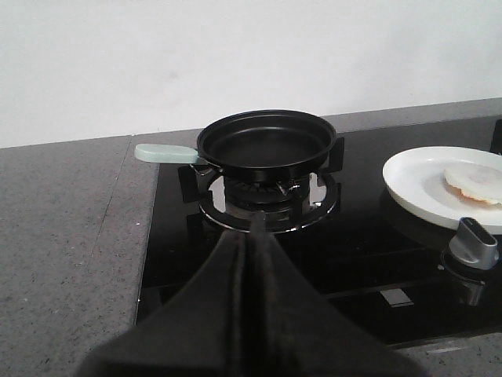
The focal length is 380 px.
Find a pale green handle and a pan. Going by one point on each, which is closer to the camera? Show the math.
Pale green handle: pixel (161, 153), depth ≈ 37.1 cm
Pan: pixel (262, 145), depth ≈ 51.1 cm
Compare the depths: 37.1 < 51.1
Answer: pale green handle
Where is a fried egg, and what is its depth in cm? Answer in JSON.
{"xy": [478, 182], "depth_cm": 49.1}
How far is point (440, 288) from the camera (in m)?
0.351
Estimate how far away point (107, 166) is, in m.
0.614
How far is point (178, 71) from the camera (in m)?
0.684
